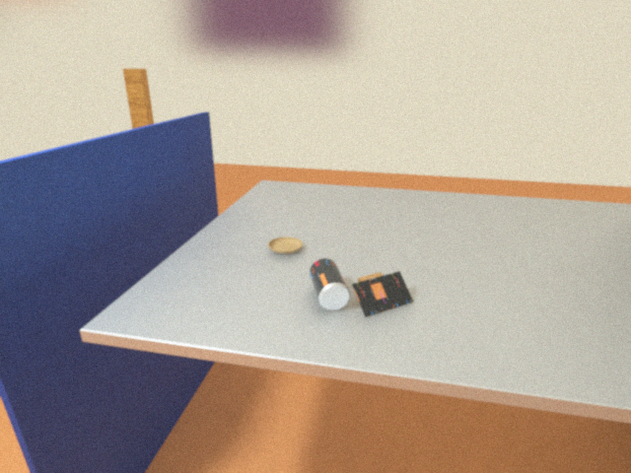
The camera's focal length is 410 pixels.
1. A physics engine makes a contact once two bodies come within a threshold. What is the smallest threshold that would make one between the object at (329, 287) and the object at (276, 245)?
159 mm
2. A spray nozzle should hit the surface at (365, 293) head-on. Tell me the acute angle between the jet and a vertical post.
42°
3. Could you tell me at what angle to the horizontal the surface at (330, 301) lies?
90°
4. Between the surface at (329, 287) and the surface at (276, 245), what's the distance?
354 mm
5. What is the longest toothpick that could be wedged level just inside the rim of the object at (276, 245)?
91 mm
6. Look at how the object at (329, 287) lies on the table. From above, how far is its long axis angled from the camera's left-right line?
79°
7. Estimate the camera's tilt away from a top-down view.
67°
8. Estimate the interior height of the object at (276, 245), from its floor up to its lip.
12 mm
